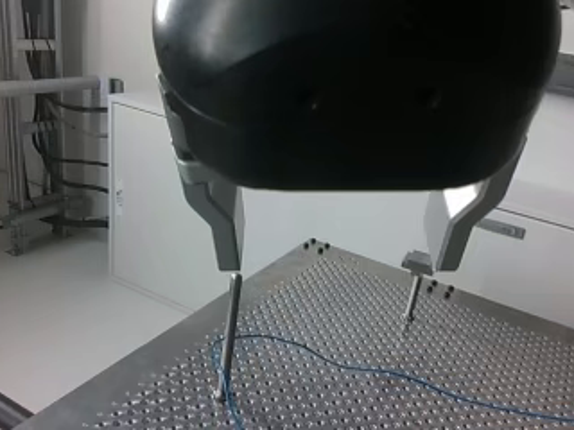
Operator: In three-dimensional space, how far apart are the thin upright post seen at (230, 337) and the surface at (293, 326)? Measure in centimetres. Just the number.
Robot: 19.6
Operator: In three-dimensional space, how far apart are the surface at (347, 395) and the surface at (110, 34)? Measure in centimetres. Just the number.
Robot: 185.8
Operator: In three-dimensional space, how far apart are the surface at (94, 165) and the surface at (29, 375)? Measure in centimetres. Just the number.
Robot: 94.2
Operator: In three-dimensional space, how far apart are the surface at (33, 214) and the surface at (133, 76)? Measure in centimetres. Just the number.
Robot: 67.3
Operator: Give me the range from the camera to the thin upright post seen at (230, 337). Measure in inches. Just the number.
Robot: 22.9
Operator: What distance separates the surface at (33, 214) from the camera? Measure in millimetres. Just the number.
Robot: 2173
